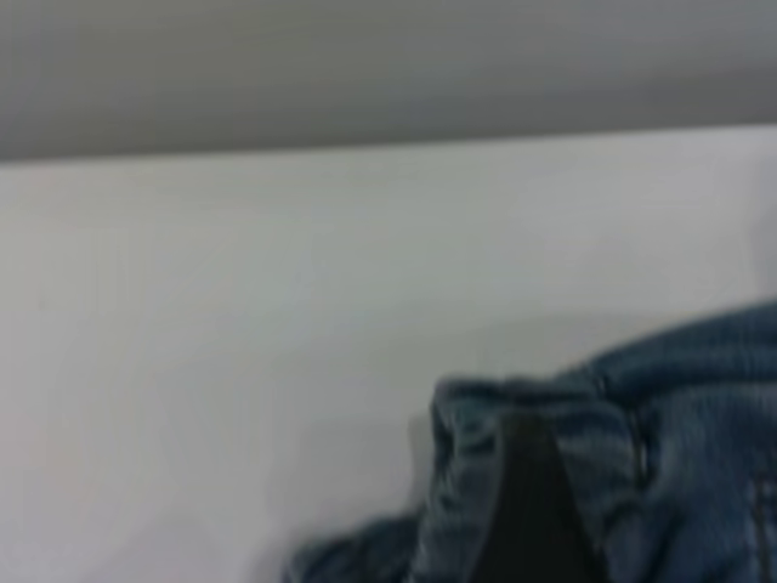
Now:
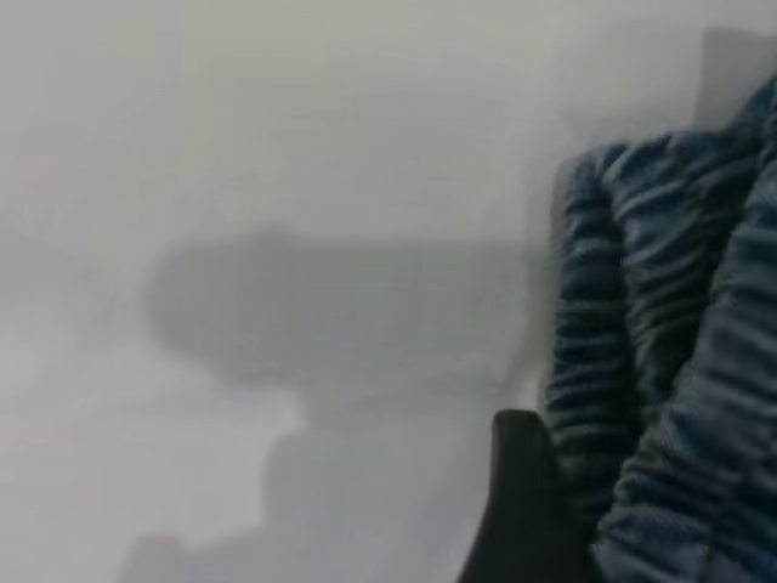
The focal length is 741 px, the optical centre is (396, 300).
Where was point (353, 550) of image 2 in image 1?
out of view
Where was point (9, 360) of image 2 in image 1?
out of view
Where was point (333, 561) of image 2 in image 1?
out of view
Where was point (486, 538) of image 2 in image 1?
on the gripper
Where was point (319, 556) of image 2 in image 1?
out of view
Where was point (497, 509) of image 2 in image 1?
on the gripper
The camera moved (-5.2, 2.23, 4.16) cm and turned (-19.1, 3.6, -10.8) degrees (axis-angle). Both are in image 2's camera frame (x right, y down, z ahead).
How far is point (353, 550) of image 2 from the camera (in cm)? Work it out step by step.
Same point in image 1: out of view, so can't triangulate
Depth by eye ~ 18.5 cm
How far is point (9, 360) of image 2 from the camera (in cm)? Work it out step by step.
Same point in image 1: out of view, so can't triangulate
Depth by eye ~ 18.0 cm
